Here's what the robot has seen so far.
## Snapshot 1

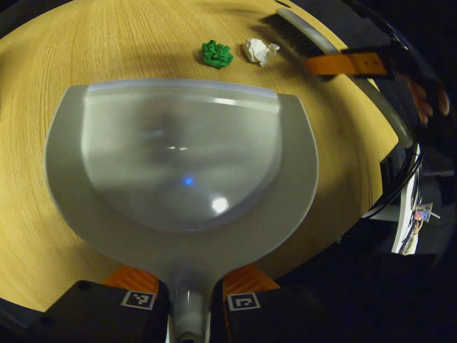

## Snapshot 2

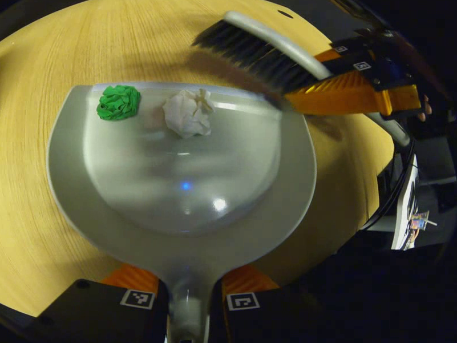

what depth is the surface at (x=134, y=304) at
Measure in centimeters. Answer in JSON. {"estimate_cm": 5.2}
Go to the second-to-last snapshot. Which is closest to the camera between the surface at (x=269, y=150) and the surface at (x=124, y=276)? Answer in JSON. {"estimate": "surface at (x=124, y=276)"}
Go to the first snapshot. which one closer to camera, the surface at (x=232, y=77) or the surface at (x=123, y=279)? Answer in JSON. {"estimate": "surface at (x=123, y=279)"}
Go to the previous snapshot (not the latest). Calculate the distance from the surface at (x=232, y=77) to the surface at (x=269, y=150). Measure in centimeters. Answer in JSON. {"estimate_cm": 18.4}
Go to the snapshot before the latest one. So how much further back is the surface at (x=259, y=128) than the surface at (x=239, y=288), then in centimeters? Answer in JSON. {"estimate_cm": 8.6}
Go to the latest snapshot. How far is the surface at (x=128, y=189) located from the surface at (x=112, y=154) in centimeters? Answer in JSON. {"estimate_cm": 3.9}
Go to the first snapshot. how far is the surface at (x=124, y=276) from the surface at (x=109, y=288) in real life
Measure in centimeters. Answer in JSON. {"estimate_cm": 2.0}
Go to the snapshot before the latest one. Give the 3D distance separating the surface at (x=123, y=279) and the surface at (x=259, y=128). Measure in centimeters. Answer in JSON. {"estimate_cm": 17.5}
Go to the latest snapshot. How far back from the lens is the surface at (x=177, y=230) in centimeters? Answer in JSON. {"estimate_cm": 14.7}
